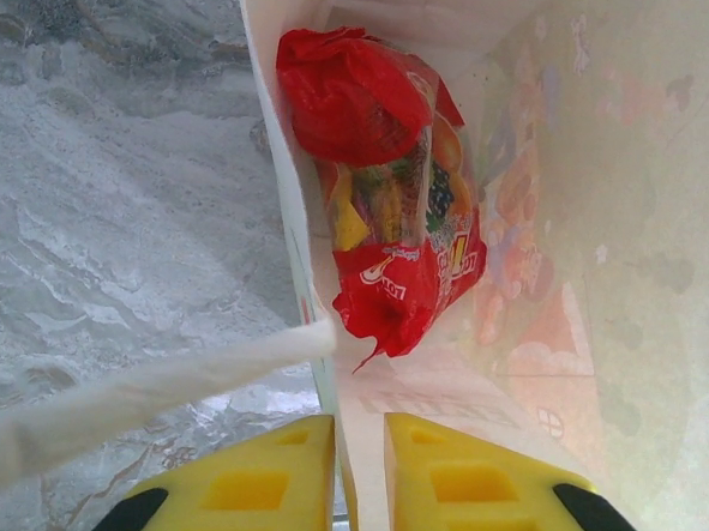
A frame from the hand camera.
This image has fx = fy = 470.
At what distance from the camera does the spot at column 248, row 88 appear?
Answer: 12.2 in.
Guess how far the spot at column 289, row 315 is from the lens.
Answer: 12.9 in.
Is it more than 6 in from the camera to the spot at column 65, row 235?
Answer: Yes.
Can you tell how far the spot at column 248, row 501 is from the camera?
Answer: 2.8 in.
